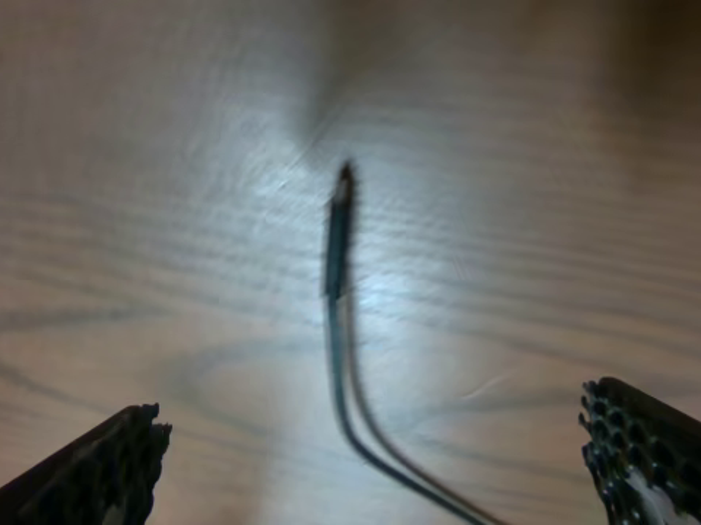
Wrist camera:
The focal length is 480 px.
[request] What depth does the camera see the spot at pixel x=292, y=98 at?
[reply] About 5.0 in.
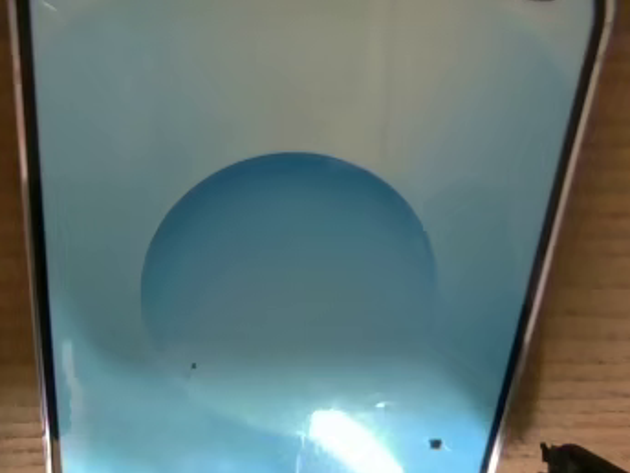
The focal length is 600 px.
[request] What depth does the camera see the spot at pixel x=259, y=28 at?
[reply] About 2.8 in.
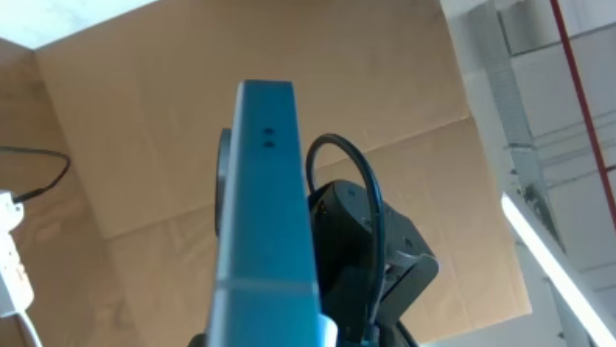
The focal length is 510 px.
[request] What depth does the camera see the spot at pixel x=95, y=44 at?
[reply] About 38.0 in.
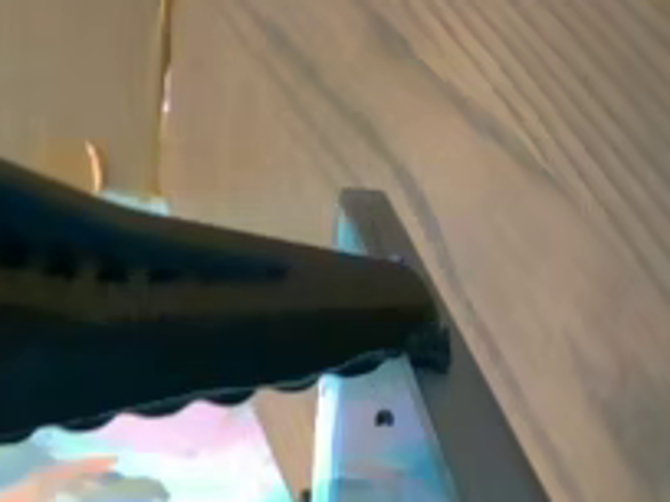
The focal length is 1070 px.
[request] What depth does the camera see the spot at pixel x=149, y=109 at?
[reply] About 29.7 in.
